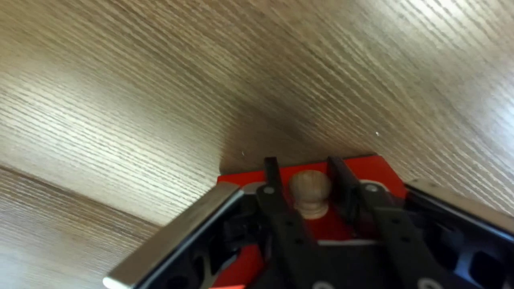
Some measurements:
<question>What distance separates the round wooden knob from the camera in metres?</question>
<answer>0.161 m</answer>
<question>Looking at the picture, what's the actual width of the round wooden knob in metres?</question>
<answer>0.020 m</answer>
